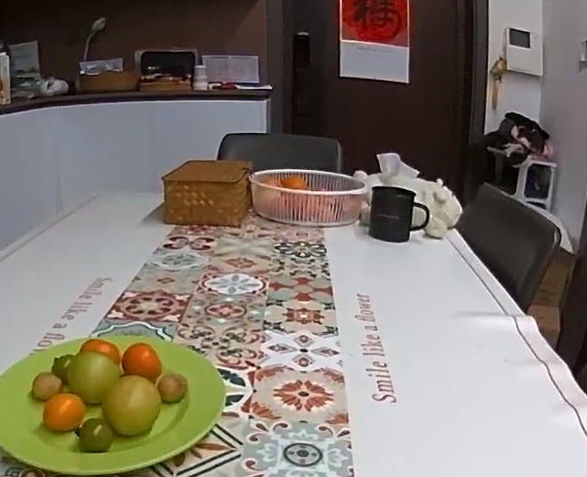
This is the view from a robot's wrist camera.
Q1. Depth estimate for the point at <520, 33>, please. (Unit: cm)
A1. 217 centimetres

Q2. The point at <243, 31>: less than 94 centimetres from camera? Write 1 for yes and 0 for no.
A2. 0

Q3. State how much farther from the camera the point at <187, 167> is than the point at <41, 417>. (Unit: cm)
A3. 74 centimetres

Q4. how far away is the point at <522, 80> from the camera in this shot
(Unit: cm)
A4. 224 centimetres

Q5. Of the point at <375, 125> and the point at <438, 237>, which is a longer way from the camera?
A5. the point at <375, 125>

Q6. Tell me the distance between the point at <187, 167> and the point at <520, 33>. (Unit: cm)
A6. 184 centimetres

